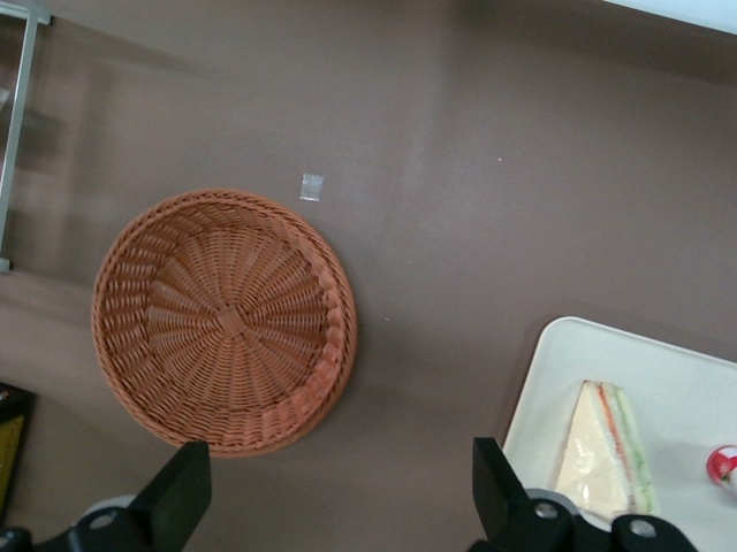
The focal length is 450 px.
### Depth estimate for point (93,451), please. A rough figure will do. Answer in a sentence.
Looking through the camera, point (93,451) is about 56 cm away.

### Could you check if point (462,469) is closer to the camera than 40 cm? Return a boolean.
false

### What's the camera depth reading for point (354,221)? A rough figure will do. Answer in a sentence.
From the lens, point (354,221) is about 52 cm away.

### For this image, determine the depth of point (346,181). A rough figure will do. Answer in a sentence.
From the lens, point (346,181) is about 52 cm away.

